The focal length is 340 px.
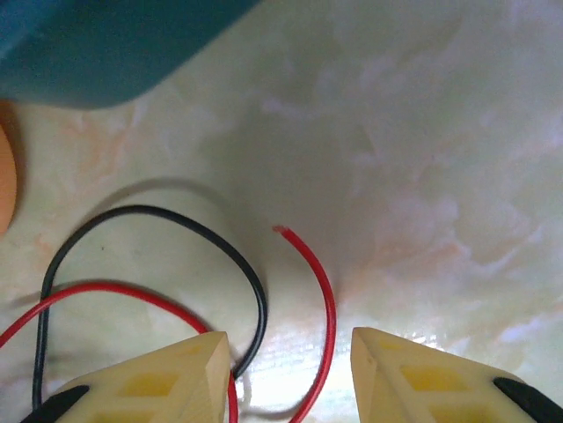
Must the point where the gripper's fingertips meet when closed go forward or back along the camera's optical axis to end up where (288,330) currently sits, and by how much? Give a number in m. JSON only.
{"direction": "forward", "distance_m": 0.030}

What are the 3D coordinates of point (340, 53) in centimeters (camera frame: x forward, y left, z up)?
(10.9, -1.8, 5.1)

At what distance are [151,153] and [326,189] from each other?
0.064 m

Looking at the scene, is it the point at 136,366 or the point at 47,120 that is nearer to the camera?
the point at 136,366

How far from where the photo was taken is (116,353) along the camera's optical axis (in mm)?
136

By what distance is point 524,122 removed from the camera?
10.3 centimetres

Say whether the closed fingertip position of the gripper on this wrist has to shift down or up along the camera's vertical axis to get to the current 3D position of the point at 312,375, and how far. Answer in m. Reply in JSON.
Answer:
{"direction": "down", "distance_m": 0.023}

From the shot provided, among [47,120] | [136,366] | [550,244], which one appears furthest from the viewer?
[47,120]

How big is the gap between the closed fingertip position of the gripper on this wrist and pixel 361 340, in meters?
0.021

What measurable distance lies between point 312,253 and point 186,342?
5.2 cm

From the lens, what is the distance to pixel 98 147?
12.6cm

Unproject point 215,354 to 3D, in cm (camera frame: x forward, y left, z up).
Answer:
(7.9, 1.6, -3.3)

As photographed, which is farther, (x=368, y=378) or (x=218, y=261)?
(x=218, y=261)

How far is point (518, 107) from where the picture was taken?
0.336 ft

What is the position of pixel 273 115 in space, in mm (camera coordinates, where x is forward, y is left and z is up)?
(114, 4, 32)

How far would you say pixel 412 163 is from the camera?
10.9 cm

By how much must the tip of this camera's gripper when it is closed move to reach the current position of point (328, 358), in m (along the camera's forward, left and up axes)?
(0.028, -0.014, -0.015)

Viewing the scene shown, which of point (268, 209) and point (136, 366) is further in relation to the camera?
point (268, 209)

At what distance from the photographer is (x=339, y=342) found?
0.121 m

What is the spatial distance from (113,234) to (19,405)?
0.091 metres

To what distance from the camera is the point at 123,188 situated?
12.6 centimetres

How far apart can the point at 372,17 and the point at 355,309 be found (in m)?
0.095

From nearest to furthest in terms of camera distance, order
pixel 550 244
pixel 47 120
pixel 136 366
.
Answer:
pixel 136 366 < pixel 550 244 < pixel 47 120

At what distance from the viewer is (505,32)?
10.0 centimetres

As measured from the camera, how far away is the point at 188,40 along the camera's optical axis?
0.313ft

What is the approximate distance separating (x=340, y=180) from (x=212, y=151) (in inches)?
1.79

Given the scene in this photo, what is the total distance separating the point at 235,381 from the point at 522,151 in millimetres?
126
